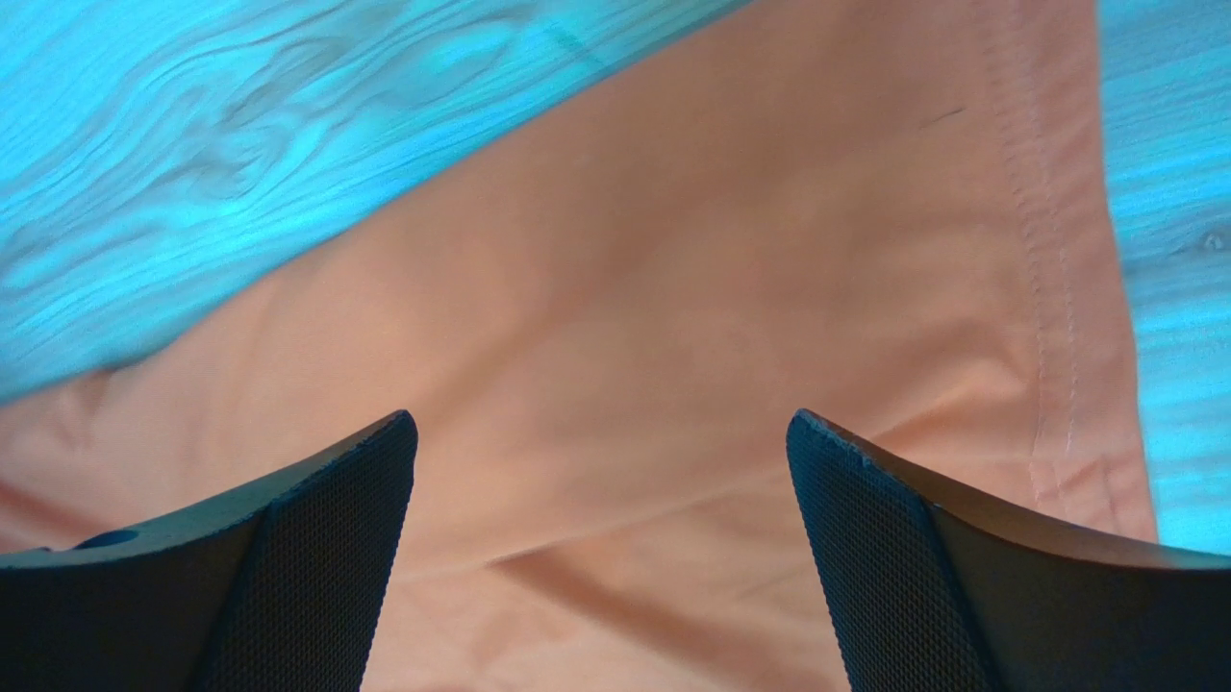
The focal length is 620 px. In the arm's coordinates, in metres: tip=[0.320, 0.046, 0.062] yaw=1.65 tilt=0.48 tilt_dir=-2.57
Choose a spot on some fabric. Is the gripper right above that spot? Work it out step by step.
Fabric: pixel (789, 229)
Where the gripper would land: (644, 330)
Offset right in the picture ≈ 0.039 m
Offset up in the picture ≈ 0.035 m
Picture right, in the arm's axes = (cos(yaw), sin(yaw)) = (cos(1.65), sin(1.65)) = (-0.079, 0.997)
Picture up, in the arm's axes = (-sin(yaw), cos(yaw)) = (-0.997, -0.079)
Move = offset right × picture right + offset up × picture up = 0.039 × (-0.079, 0.997) + 0.035 × (-0.997, -0.079) = (-0.038, 0.036) m
Target = tip + move = (0.320, 0.046) + (-0.038, 0.036) = (0.282, 0.082) m
Length of the move = √((-0.038)² + 0.036²) = 0.052 m
Lined up (within 0.02 m)? 0.052 ≥ 0.02, so no
